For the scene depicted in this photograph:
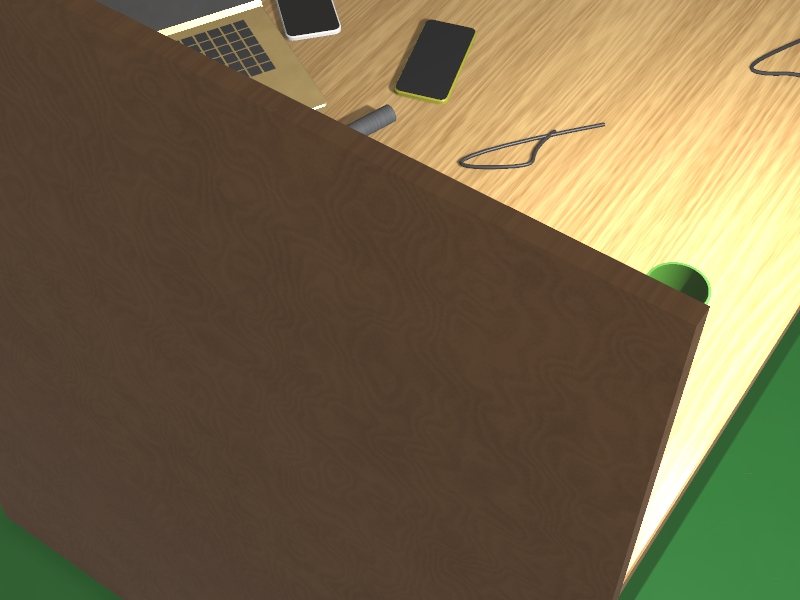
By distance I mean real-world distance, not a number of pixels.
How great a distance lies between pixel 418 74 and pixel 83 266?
0.57 meters

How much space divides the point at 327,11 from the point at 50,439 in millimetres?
729

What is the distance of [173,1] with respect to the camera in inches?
68.38

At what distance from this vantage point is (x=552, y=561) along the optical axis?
117.7cm

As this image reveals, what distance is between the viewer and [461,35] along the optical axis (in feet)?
5.76

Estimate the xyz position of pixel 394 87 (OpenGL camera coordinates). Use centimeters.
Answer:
(-0.7, 28.1, -169.3)

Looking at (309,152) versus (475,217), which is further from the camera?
(309,152)

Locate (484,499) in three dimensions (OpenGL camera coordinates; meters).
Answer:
(0.077, -0.183, -1.174)

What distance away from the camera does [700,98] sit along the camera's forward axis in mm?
1692

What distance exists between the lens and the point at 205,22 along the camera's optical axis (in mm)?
1764

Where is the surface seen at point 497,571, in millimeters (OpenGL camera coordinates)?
(96, -267, -1261)

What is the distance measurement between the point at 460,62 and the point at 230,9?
0.33 metres

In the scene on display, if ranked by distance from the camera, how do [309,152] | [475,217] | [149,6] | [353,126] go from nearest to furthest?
[475,217] → [309,152] → [353,126] → [149,6]

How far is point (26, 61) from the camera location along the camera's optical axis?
3.707 feet

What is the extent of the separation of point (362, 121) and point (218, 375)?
442 millimetres

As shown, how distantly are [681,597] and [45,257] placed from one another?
134.1 cm

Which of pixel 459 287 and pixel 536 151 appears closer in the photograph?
pixel 459 287

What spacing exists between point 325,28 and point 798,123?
645 millimetres

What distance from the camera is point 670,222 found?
155.7 centimetres

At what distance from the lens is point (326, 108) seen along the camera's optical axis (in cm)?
167.3

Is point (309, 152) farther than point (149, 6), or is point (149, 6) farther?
point (149, 6)

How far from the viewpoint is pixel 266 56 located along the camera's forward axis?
5.648 feet

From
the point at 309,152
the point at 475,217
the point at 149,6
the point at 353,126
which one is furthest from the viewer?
the point at 149,6
